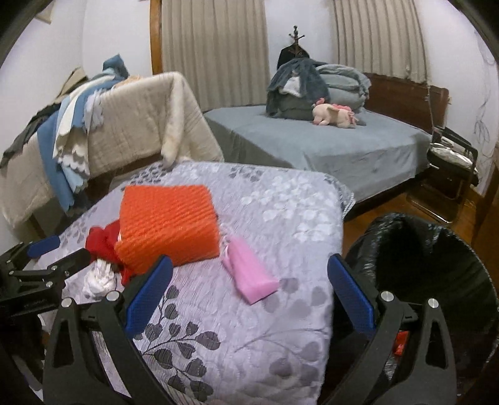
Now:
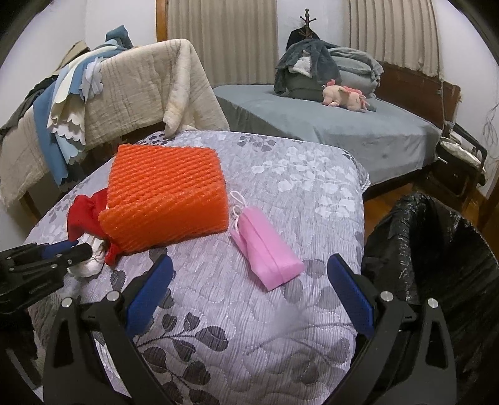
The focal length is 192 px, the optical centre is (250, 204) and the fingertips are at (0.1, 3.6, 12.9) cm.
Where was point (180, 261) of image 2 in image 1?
[182, 282]
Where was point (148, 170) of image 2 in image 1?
[152, 208]
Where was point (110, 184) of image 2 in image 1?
[122, 220]
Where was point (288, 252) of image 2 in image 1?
[266, 274]
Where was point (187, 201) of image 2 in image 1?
[185, 234]
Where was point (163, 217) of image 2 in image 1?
[166, 246]
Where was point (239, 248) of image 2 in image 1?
[229, 270]
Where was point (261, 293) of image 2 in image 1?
[245, 306]
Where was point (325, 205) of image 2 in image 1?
[303, 230]
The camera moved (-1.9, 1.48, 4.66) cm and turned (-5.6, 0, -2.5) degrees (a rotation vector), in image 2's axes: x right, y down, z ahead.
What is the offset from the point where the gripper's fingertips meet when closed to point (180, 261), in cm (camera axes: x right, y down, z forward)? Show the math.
Same point in image 1: (182, 282)
Lens distortion: too large to triangulate
Depth by eye: about 18.4 cm
Right of the camera: about -7.3 cm
Down from the camera: about 6.0 cm
Offset = (right, down, depth) - fingertips = (-7.3, 6.0, 18.4) - (0.1, 3.6, 12.9) = (-7.4, 2.4, 5.5) cm
Between the fingers? no
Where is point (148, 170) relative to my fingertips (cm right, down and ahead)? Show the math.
Same point in image 1: (152, 208)
Lens distortion: too large to triangulate
Depth by eye: about 19.5 cm
Right of the camera: about -11.6 cm
Down from the camera: about -3.9 cm
Offset = (right, down, depth) - fingertips = (-11.6, -3.9, 19.5) - (0.1, 3.6, 12.9) = (-11.7, -7.5, 6.6) cm
Between the fingers? no
